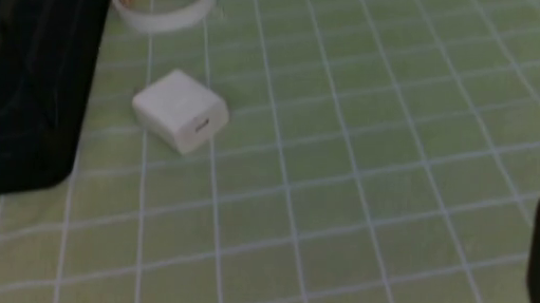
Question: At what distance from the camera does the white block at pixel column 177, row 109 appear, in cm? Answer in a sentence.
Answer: From the viewpoint of this photo, the white block at pixel column 177, row 109 is 45.9cm away.

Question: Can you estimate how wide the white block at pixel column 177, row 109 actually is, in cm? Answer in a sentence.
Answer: Edge to edge, the white block at pixel column 177, row 109 spans 6.0cm.

